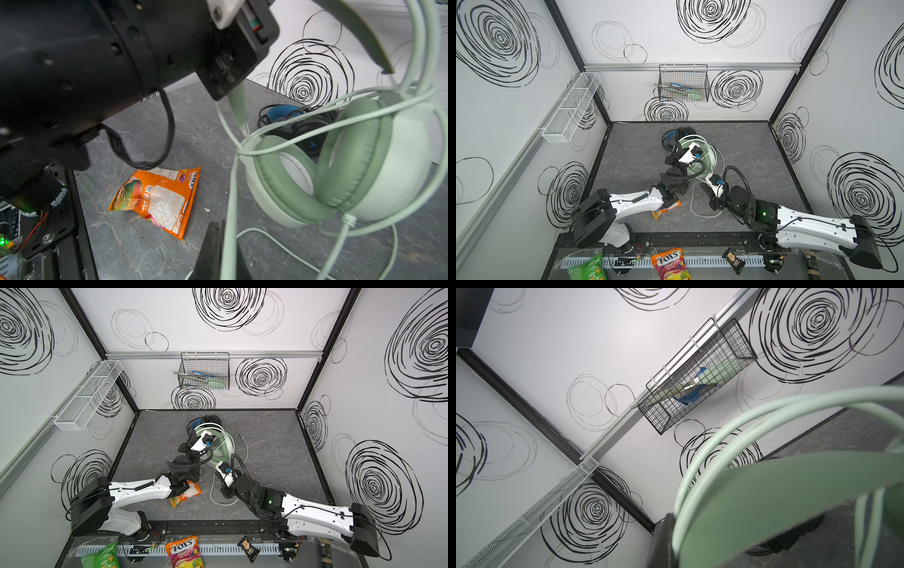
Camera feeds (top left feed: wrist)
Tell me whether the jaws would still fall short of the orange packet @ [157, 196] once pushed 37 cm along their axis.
no
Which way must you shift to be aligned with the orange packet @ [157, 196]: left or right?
Looks like left.
